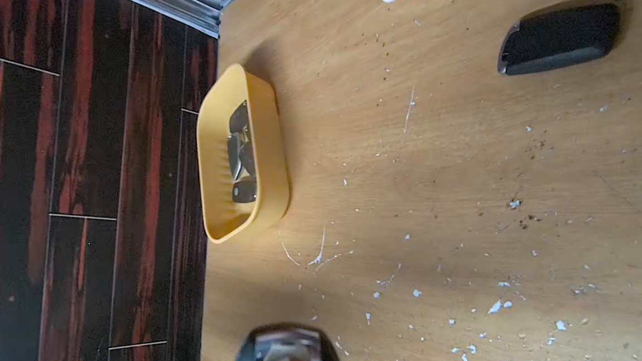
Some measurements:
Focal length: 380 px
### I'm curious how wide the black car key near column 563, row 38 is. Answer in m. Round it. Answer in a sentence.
The physical width of the black car key near column 563, row 38 comes out to 0.04 m.

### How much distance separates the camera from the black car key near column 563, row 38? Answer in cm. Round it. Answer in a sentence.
Along the camera's viewing axis, the black car key near column 563, row 38 is 27 cm out.

